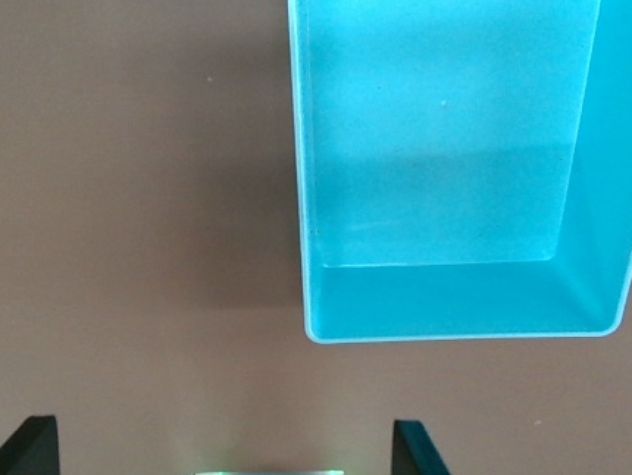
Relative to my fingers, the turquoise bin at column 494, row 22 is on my right.
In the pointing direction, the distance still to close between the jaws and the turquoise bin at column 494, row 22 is 11.4 inches.
